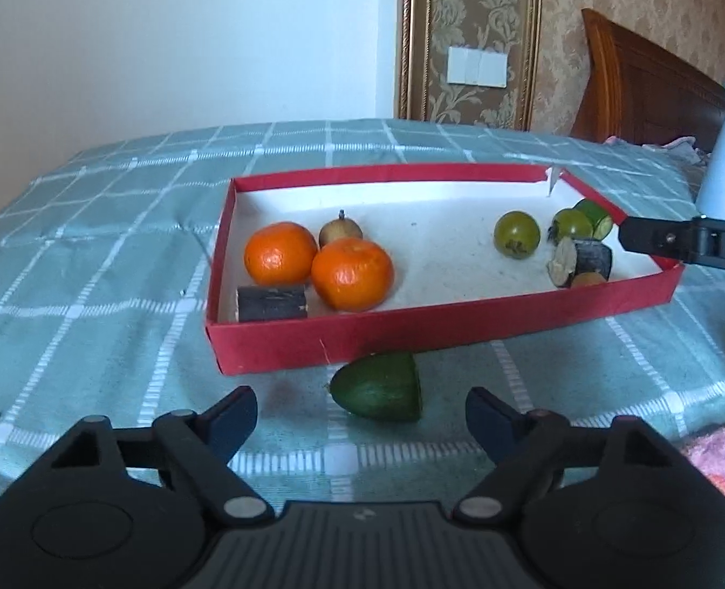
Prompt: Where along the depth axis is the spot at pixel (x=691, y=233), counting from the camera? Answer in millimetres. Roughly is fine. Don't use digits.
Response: One hundred twenty-nine millimetres

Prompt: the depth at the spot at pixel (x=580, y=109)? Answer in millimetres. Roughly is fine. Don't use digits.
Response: One thousand ten millimetres

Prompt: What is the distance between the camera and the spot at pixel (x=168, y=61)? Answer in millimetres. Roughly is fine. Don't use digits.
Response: Six hundred sixty-two millimetres

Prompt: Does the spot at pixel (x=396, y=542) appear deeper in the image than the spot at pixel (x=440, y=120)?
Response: No

